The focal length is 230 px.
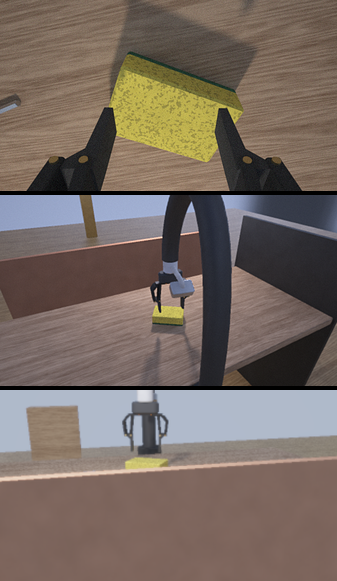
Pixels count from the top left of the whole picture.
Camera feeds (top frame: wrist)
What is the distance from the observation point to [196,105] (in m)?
0.185

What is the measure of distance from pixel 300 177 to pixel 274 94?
0.136m

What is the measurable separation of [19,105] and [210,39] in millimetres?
195

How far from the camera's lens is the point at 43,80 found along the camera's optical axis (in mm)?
214

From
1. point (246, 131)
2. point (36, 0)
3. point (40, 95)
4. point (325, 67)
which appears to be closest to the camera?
point (36, 0)

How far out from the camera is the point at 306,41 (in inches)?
7.50

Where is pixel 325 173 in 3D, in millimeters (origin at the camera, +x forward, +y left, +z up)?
(276, -192, -95)

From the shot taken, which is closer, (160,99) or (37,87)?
(160,99)

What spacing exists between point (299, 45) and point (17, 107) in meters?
0.273

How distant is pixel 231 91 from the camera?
21.0cm

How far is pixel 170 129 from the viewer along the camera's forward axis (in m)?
0.199

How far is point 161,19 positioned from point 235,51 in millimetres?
69

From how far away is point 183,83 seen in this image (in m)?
0.184

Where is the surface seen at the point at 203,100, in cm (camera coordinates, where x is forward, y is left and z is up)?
(18.2, -2.9, -0.4)

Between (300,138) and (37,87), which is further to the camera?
(300,138)

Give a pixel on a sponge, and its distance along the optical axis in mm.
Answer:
(170, 107), 187 mm

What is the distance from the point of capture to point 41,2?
0.582 feet

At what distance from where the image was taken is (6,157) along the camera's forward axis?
0.887ft
